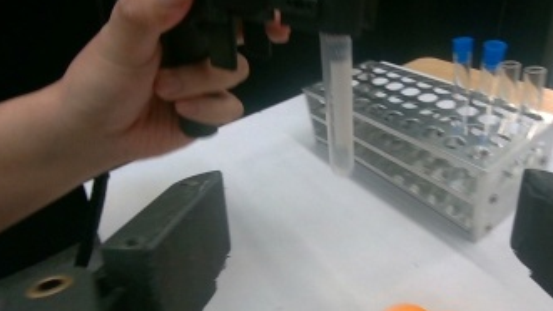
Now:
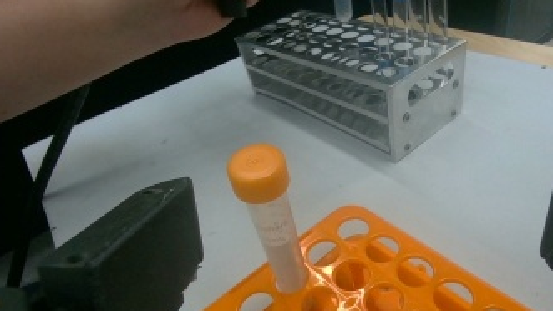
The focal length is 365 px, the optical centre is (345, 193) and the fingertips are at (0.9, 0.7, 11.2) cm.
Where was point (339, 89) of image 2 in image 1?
[415, 156]
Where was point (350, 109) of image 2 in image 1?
[427, 180]
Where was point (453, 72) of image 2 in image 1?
[542, 148]
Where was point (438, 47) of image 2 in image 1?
[529, 123]
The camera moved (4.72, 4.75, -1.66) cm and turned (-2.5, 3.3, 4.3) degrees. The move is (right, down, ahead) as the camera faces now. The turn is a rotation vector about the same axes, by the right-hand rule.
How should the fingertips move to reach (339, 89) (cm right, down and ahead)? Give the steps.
In image 1: (415, 156)
Lens distortion: small
Without the rotation = (415, 156) rotated by (2.5, -3.3, -4.3) degrees = (390, 136)
Disparity in x = 390 - 339 = 51 px
Pixels from centre = 390 - 345 = 45 px
Depth = (focal length * move right - pixels from centre * move ahead) / disparity = (365 * 4.72 - 45 * (-1.66)) / 51 = (1722.8 - (-74.7)) / 51 = 1797.5 / 51 = 35.2 cm
Right of the camera = (x - centre x) * depth / focal length = (339 - 345) * 35.2 / 365 = -0.6 cm
Down from the camera = (y - centre y) * depth / focal length = (89 - 193) * 35.2 / 365 = -10.0 cm
From the fingertips = (right, down, depth) - fingertips = (-0.6, -10.0, 35.2) - (0.9, 0.7, 11.2) = (-1.5, -10.7, 24.0) cm
Between the fingers? no
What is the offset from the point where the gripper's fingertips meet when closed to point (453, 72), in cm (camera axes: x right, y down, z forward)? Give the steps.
In image 1: (542, 148)
Lens distortion: small
Without the rotation = (542, 148) rotated by (2.5, -3.3, -4.3) degrees = (513, 120)
Disparity in x = 513 - 453 = 60 px
Pixels from centre = 513 - 345 = 168 px
Depth = (focal length * move right - pixels from centre * move ahead) / disparity = (365 * 4.72 - 168 * (-1.66)) / 60 = (1722.8 - (-278.88)) / 60 = 2001.68 / 60 = 33.4 cm
Right of the camera ~ 10.0 cm
Down from the camera ~ -11.1 cm
From the fingertips = (right, down, depth) - fingertips = (10.0, -11.1, 33.4) - (0.9, 0.7, 11.2) = (9.1, -11.8, 22.2) cm
Between the fingers? no
